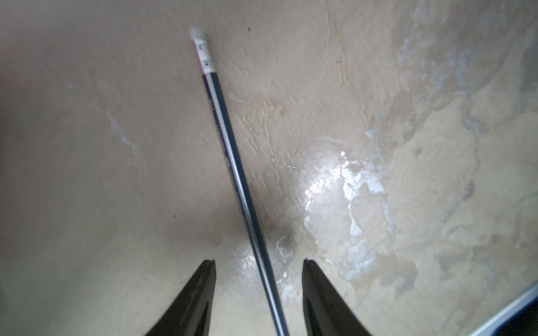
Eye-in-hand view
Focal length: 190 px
How much reach is still needed along the approach axis to get level with the dark blue pencil near column 239, row 186, in millimeters?
Answer: 17mm
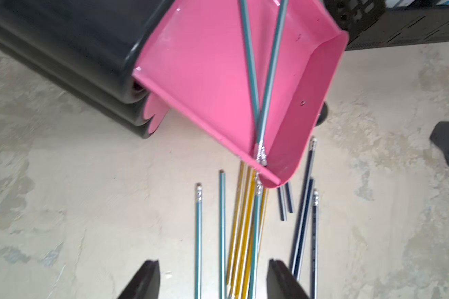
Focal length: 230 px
How much reach is still needed along the approach axis to get level with the pink drawer near column 200, row 60, in millimeters?
Answer: 139mm
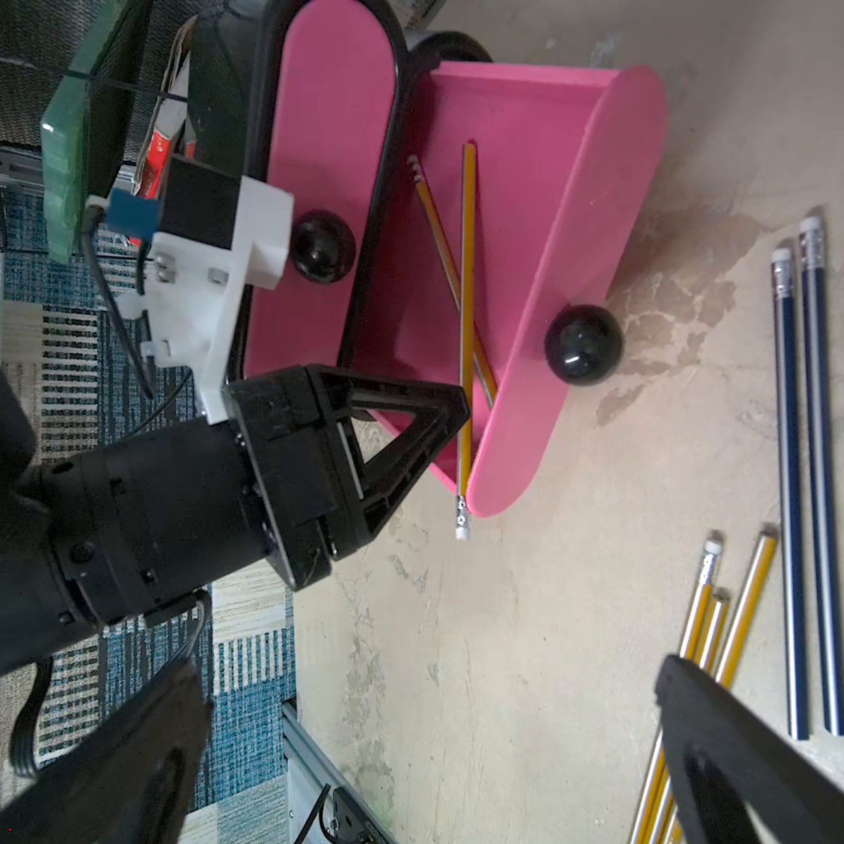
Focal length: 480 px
How much reach is still needed along the approach axis to get level with the yellow pencil near column 467, row 294, in millimeters?
Answer: 196mm
